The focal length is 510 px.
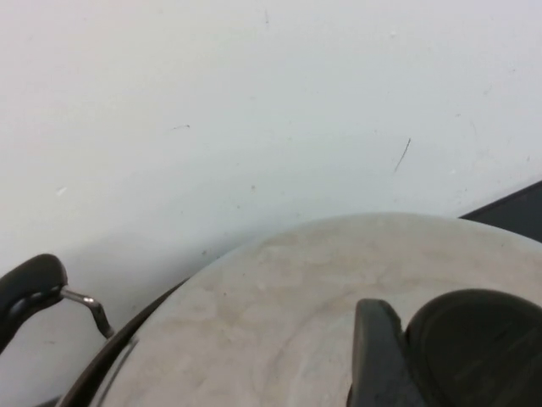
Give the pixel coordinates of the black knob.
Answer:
(476, 349)

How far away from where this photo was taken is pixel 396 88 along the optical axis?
31.4 cm

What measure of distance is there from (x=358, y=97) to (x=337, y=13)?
5.4 cm

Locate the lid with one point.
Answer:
[279,306]

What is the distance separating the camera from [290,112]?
290 millimetres

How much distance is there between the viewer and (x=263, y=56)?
26.3 centimetres

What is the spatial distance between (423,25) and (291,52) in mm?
85

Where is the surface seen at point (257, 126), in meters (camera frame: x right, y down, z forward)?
(-0.006, -0.047, 0.285)

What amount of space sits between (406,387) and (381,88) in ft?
0.838

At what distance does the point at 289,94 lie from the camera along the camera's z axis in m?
0.283

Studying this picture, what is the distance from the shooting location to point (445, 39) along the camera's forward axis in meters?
0.311

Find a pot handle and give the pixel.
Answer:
(30, 289)

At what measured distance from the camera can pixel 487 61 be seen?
13.13 inches

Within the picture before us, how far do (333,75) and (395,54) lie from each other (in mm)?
42

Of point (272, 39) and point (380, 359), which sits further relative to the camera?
point (272, 39)

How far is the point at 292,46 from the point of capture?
267mm

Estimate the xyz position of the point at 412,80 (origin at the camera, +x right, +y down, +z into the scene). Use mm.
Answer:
(89, -80, 317)

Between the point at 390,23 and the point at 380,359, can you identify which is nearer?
the point at 380,359

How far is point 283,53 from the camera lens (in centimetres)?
26.7
